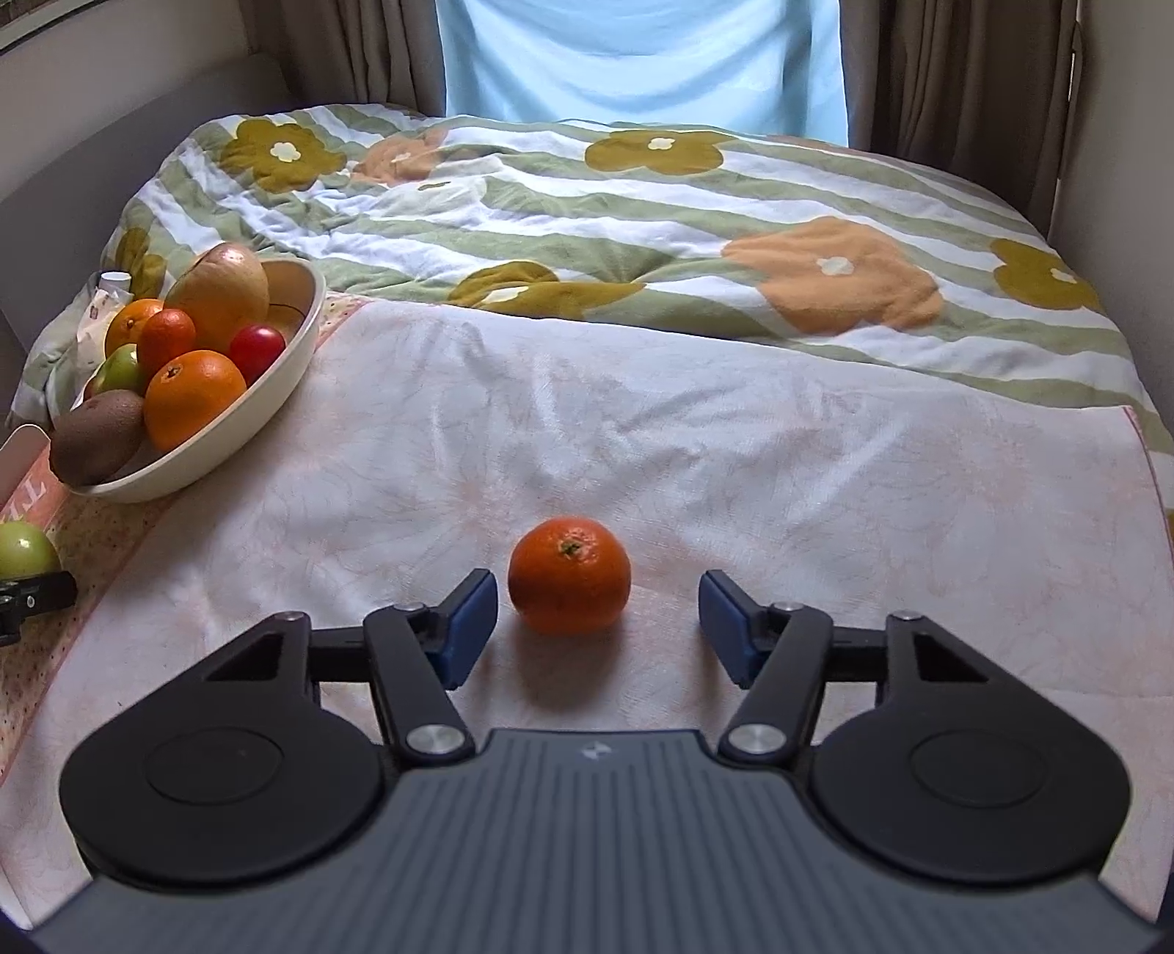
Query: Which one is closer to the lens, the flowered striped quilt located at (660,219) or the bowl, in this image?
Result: the bowl
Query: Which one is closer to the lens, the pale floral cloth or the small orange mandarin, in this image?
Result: the small orange mandarin
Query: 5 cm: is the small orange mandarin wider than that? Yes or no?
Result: no
